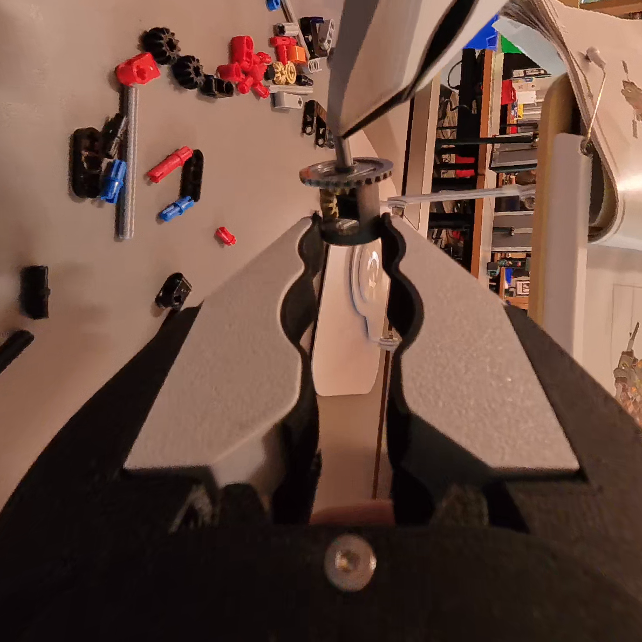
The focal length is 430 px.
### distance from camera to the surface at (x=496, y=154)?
1523 millimetres

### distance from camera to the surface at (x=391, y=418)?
81 millimetres

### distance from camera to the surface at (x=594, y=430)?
69 millimetres

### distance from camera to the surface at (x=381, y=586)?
52 millimetres

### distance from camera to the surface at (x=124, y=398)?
78 millimetres

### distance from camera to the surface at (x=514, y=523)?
62 millimetres

